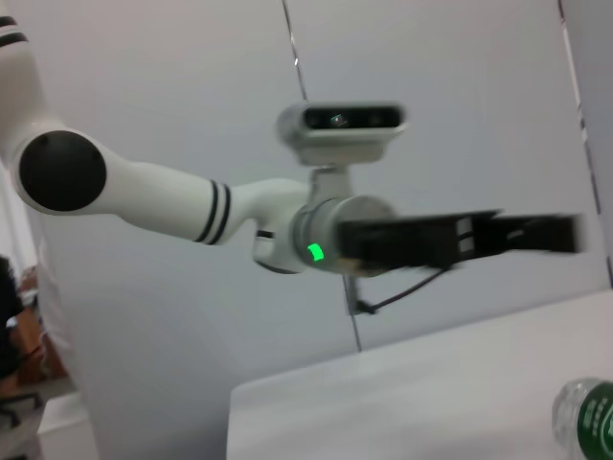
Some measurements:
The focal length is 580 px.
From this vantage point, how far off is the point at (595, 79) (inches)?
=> about 32.7 in
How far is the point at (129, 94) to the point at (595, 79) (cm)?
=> about 65.4 cm
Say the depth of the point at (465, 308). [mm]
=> about 885 mm
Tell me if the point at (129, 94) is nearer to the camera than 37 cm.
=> no
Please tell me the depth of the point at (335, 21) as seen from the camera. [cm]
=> about 83.4 cm
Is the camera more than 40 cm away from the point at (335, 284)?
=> yes
